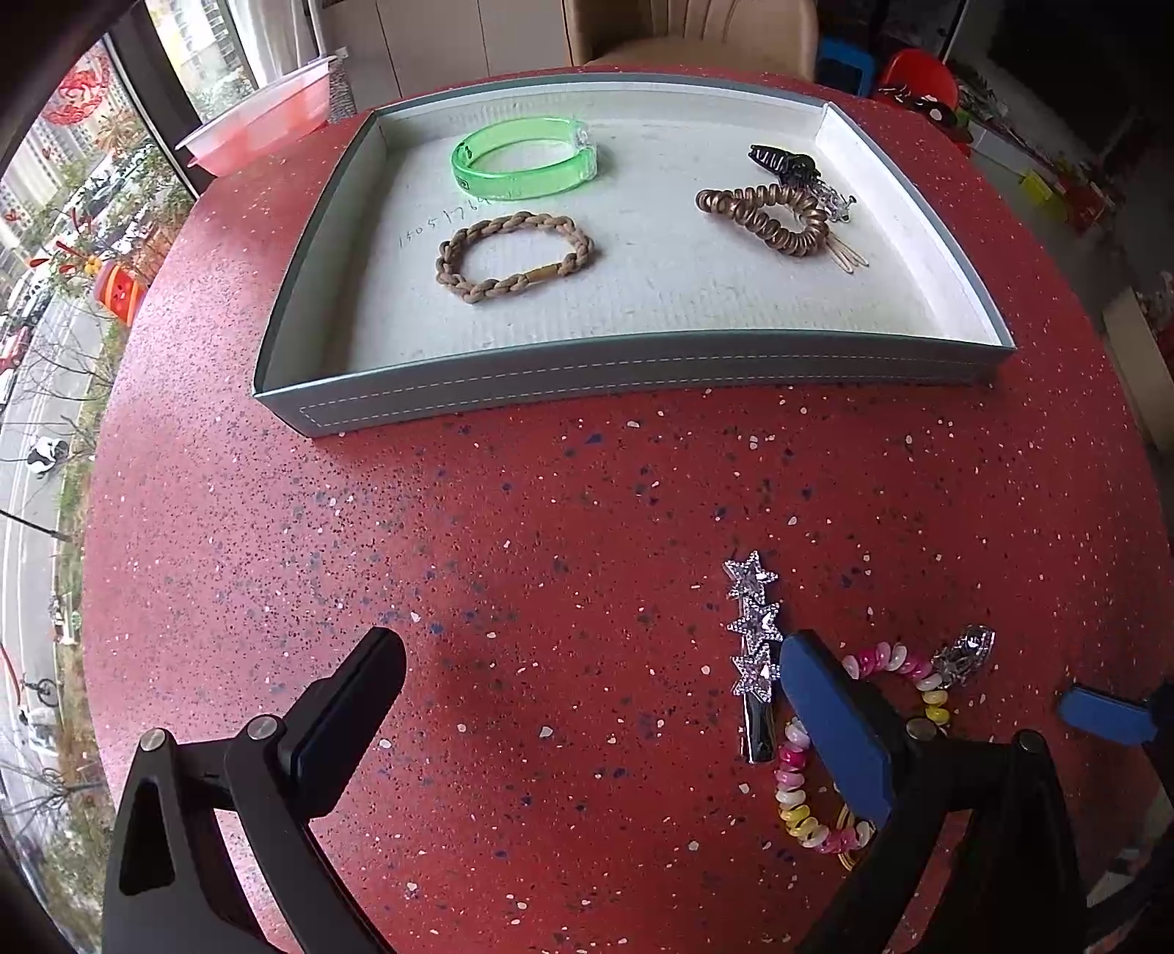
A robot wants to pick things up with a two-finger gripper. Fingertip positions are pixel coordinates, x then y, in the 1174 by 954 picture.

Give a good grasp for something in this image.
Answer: [[510, 214], [520, 305]]

